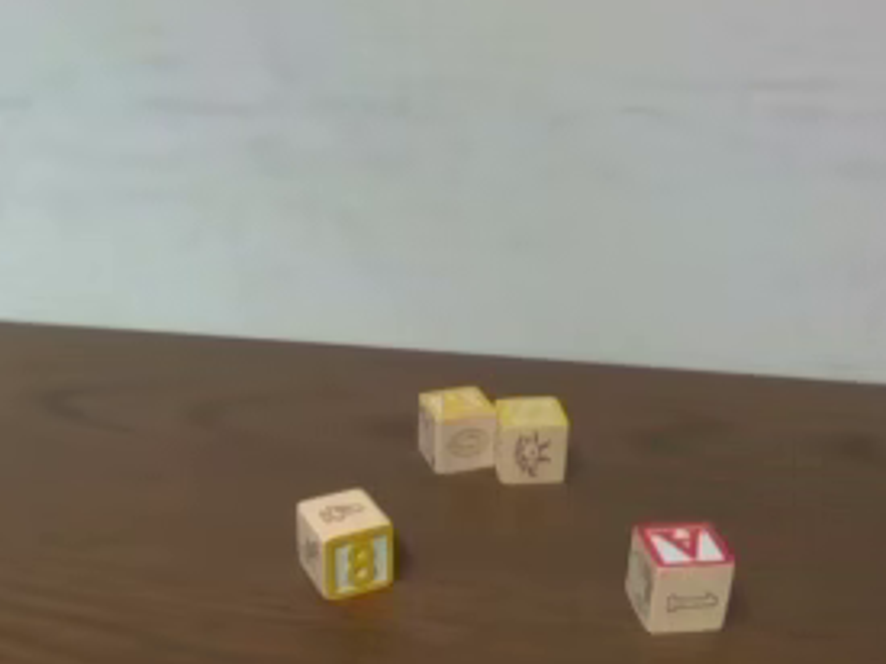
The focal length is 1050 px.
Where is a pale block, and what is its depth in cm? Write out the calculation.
Location: (459, 420)
Edges: (459, 388), (459, 472)
Size in pixels = 472 - 388 = 84 px
Real size ≈ 3.9 cm
Depth = focal length · real size / size in pixels = 1050 · 3.9 / 84 = 48.8 cm
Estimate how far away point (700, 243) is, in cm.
55.1
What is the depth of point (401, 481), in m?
0.489
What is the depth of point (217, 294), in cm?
64.2
